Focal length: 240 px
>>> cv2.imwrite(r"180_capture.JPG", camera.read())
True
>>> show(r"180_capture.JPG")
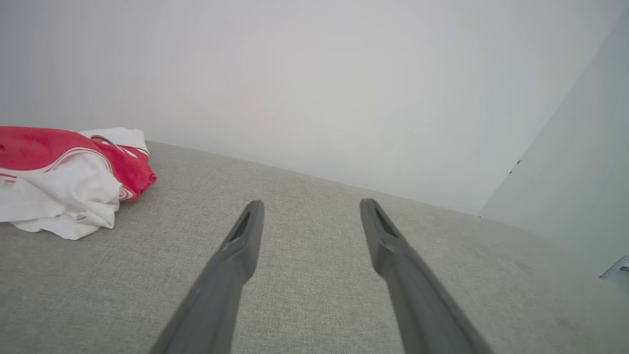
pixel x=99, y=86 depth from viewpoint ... 465 millimeters
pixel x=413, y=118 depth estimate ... 579 millimeters
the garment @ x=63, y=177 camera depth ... 219 millimeters
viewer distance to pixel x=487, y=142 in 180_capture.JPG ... 641 millimeters
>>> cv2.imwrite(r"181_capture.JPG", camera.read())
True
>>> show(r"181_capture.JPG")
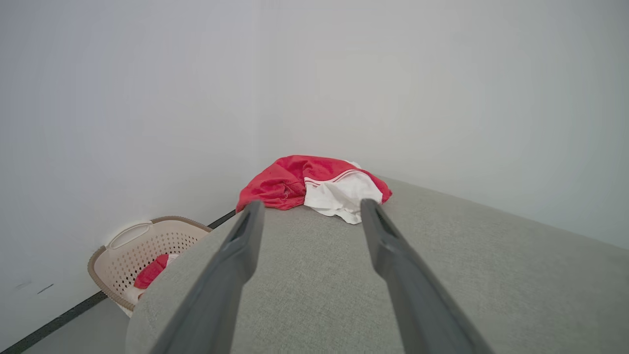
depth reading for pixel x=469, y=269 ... 292 millimeters
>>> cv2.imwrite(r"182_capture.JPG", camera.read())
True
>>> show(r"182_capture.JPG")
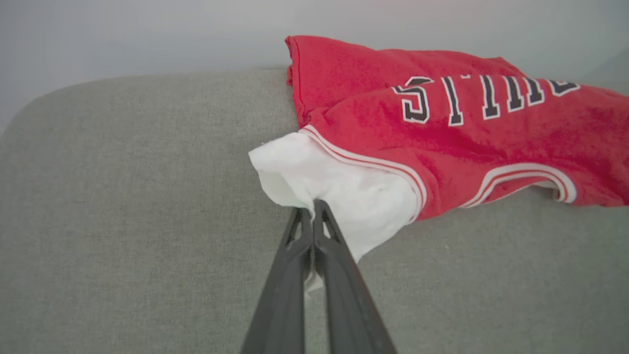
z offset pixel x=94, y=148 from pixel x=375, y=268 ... 37 millimeters
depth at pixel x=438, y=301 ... 196 millimeters
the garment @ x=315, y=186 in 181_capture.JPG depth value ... 412 millimeters
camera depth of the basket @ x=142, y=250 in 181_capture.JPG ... 605 millimeters
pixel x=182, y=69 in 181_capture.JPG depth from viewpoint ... 579 millimeters
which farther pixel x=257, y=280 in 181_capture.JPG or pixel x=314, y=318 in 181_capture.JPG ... pixel x=257, y=280 in 181_capture.JPG
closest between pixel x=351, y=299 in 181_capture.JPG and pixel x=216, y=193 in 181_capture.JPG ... pixel x=351, y=299 in 181_capture.JPG
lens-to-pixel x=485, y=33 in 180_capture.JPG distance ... 498 millimeters
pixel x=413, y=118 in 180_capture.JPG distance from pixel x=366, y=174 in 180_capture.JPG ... 179 millimeters
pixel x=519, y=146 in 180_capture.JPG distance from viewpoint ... 660 millimeters
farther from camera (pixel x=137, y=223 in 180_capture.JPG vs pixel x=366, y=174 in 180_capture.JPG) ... pixel x=366, y=174 in 180_capture.JPG
